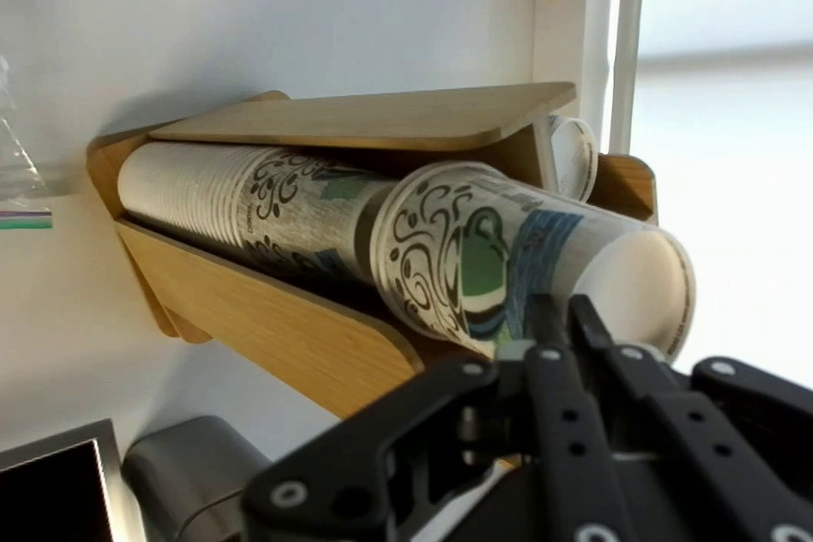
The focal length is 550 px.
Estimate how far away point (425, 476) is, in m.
0.110
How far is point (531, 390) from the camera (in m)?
0.109
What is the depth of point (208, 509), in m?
0.499
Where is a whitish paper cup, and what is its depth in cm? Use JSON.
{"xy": [485, 242], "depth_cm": 19.4}
